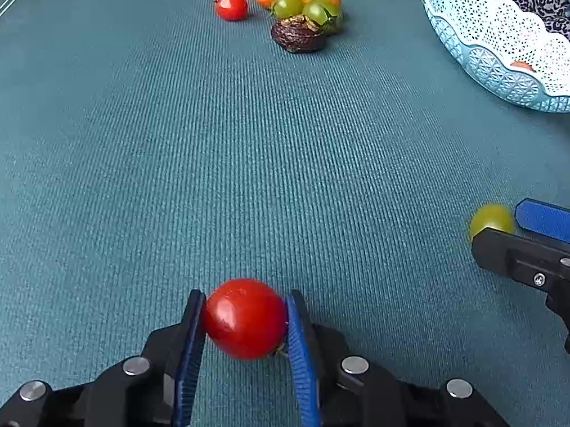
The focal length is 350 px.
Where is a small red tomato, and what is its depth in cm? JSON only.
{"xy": [245, 317], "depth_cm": 10.6}
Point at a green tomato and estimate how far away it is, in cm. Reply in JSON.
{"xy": [323, 12], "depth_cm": 24.2}
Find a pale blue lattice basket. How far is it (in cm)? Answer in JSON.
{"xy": [485, 32], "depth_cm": 28.8}
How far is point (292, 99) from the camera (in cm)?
21.3
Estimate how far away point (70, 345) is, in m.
0.13
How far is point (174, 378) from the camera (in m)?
0.07
